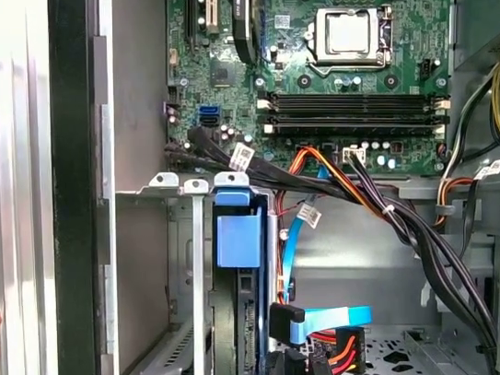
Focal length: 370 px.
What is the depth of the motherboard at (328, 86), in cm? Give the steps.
True size ≈ 24.4 cm
Opposite edges: (168, 85), (448, 87)
Size in pixels = √((448 - 168)² + (87 - 85)²) = 280 px
Distance = focal length × true size / size in pixels = 370 × 24.4 / 280 = 32.2 cm
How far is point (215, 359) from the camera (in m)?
0.193
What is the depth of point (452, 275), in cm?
25.3
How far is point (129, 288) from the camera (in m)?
0.246
